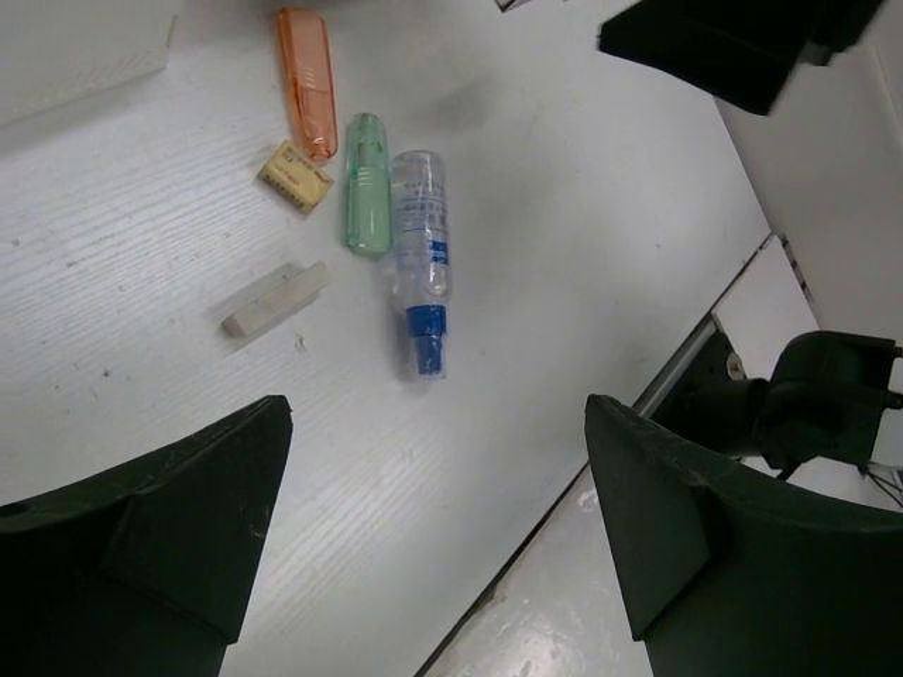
1. Given the gripper's current pointing direction, how far ahead of the fingertips is the bottle seen at (418, 169)? Roughly is fine.
196 mm.
2. Determine the axial distance between the fingertips and the white eraser. Roughly is fine.
110 mm.
3. Would the tool's pointing direction hit within 32 mm of the orange cap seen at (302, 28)?
No.
4. Along the gripper's forward direction, how far do the fingertips have left to the orange cap? Roughly is fine.
244 mm.
5. gripper has to go right for the bottle seen at (418, 169)?
No.
6. How far should you strafe to line up with the white eraser? Roughly is fine.
72 mm left.
